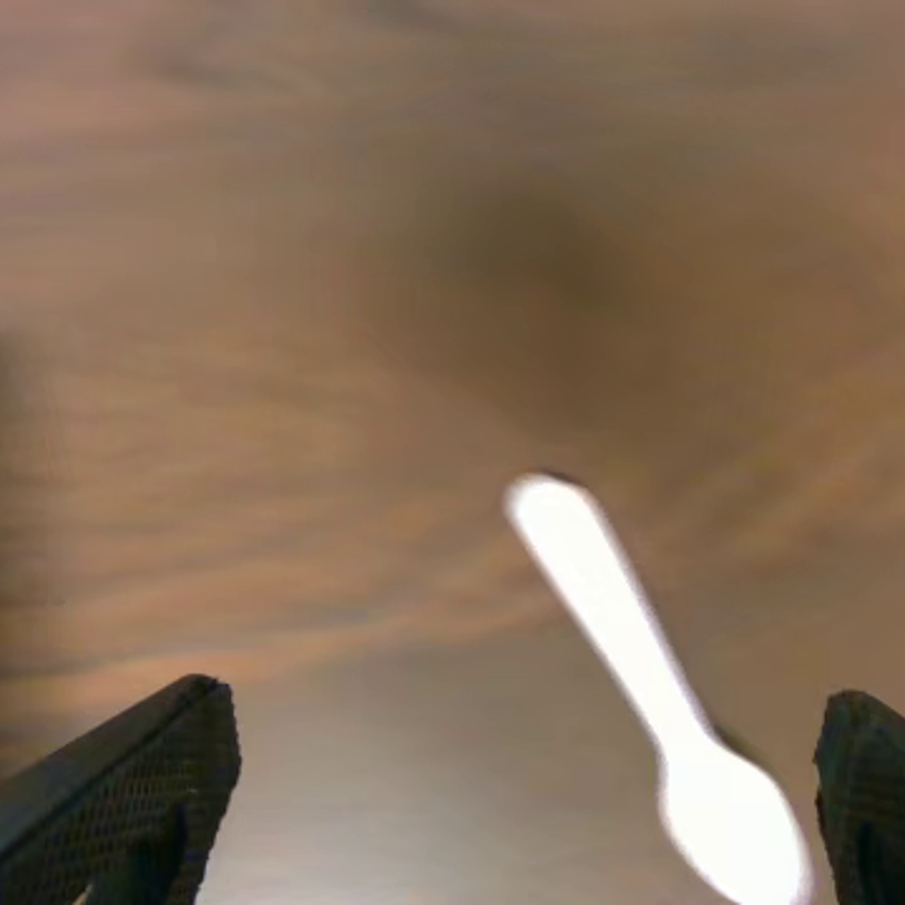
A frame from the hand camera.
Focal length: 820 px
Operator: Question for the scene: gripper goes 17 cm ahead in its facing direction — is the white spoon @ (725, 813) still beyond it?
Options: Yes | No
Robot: No
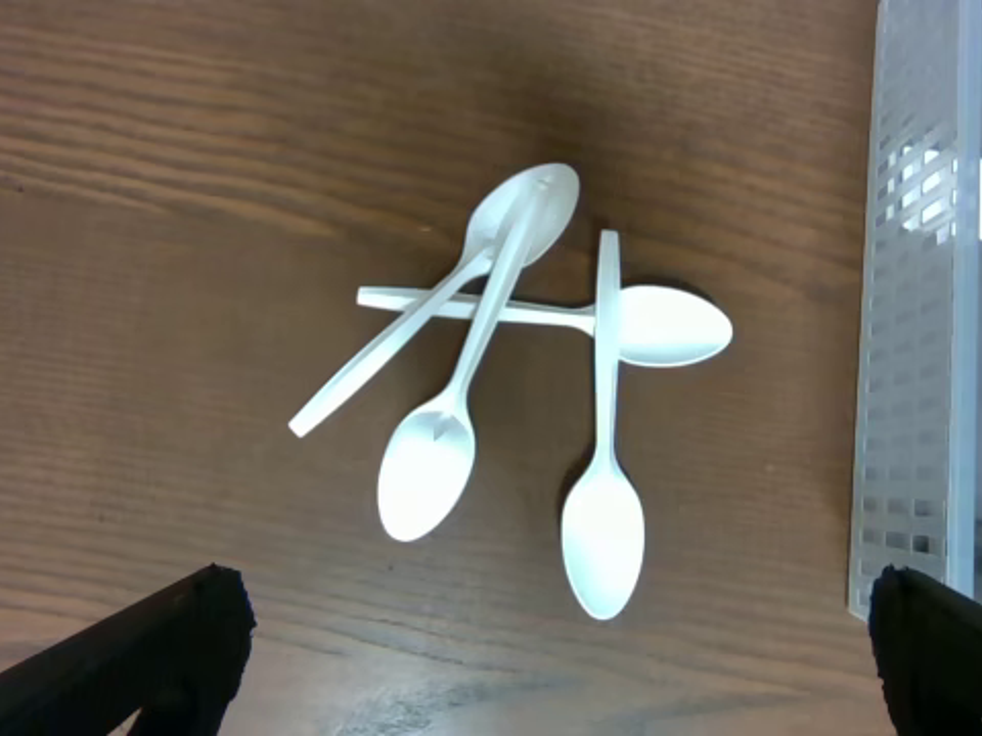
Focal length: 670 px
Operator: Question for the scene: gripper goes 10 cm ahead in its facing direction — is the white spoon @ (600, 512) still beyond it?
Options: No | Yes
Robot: Yes
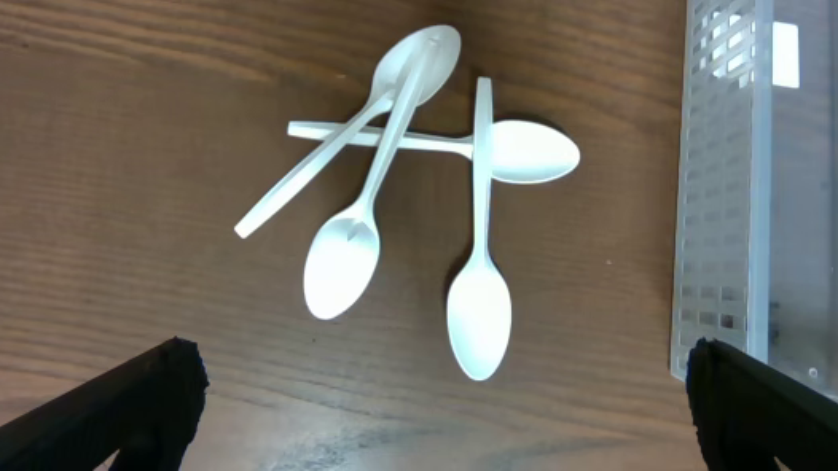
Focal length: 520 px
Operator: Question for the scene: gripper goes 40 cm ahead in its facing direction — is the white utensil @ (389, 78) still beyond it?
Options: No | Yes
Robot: No
